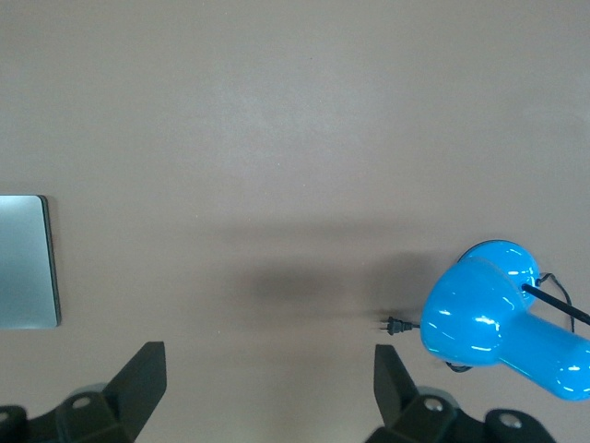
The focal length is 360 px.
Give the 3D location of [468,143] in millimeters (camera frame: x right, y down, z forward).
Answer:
(260, -120, 539)

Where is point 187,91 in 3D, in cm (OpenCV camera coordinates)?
(-16.0, -19.1, 51.9)

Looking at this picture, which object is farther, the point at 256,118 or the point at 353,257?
the point at 353,257

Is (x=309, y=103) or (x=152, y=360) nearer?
(x=152, y=360)

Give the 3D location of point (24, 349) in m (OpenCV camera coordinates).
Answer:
(-0.447, 0.207, 0.579)

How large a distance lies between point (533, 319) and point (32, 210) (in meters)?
0.655

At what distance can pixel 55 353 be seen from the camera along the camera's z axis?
0.581m

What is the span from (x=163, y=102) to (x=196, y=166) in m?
0.103

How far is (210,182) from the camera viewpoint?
0.541 metres

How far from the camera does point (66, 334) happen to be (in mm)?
576

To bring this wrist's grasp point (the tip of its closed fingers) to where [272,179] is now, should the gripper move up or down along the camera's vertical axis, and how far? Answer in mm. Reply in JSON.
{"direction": "up", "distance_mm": 125}

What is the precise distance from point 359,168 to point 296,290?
0.705 feet

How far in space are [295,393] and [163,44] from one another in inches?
23.00

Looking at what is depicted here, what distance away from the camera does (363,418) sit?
24.12 inches

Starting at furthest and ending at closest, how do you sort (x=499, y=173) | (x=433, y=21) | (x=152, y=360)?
(x=499, y=173), (x=433, y=21), (x=152, y=360)

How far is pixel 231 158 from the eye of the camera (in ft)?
1.757

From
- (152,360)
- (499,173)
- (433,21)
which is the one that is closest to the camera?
(152,360)

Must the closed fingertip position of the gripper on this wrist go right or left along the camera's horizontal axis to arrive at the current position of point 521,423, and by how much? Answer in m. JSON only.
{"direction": "right", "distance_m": 0.070}

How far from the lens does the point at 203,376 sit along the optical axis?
0.594m

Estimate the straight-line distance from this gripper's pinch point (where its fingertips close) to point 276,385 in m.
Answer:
0.486

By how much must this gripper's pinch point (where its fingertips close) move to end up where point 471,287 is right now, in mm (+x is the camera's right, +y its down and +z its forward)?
(180, 3, 180)

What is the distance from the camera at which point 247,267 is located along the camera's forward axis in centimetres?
56.4

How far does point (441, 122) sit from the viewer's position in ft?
1.747

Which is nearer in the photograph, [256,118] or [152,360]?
[152,360]

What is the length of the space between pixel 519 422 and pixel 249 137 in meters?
0.490

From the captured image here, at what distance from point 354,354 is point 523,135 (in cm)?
43.5

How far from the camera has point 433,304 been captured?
348mm
